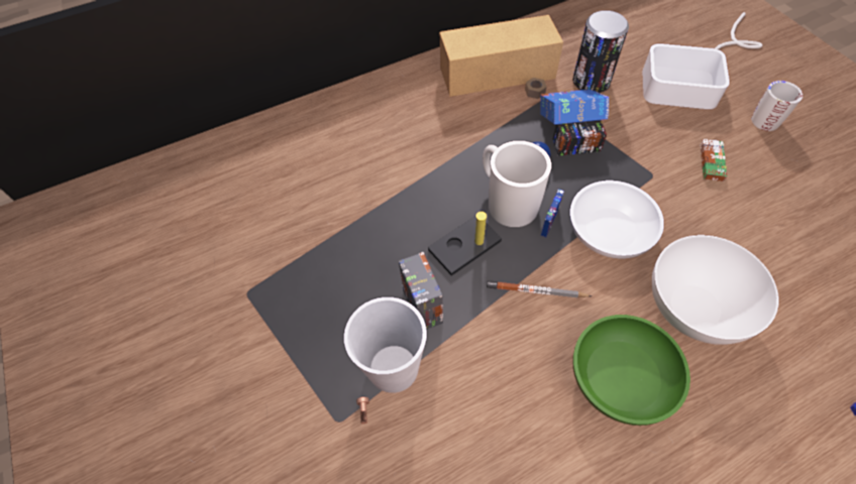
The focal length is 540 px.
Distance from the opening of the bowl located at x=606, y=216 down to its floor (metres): 0.030
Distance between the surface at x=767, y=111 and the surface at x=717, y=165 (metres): 0.133
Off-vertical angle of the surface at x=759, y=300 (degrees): 24
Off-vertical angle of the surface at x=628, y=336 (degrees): 49
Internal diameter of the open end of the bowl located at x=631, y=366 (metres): 0.125
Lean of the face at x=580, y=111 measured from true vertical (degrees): 33
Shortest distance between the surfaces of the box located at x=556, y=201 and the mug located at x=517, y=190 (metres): 0.015
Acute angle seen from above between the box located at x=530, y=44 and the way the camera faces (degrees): 81
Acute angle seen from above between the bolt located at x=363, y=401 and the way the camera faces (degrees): 5
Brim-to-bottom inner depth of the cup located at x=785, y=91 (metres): 0.060
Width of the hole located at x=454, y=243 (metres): 0.023
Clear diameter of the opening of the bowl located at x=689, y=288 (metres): 0.141
